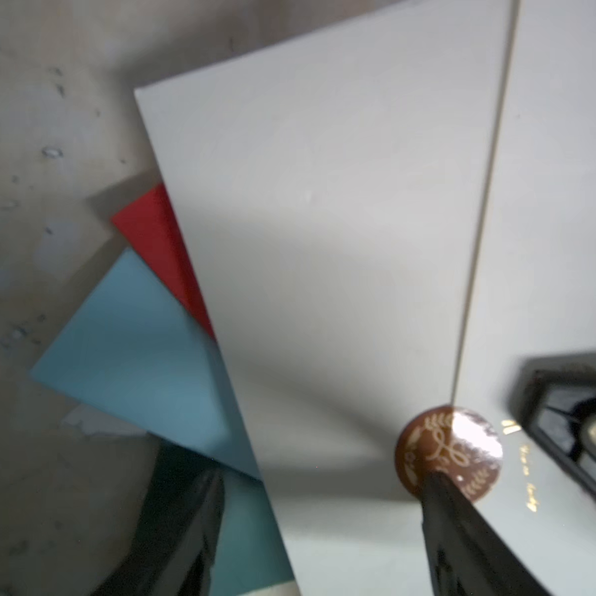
Operator: is the claw on the left of the red envelope?
(a) No
(b) Yes
Robot: (a)
Operator: Relative to the gripper, is the orange seal positioned on the left or the right in this image?
(a) right
(b) left
Robot: (a)
Operator: Considering only vertical motion in the image, which direction moves the gripper toward the red envelope?
(a) up
(b) down
Robot: (a)
Operator: Should the red envelope go down or up in the frame in order to reach the orange seal?
(a) down
(b) up
Robot: (a)
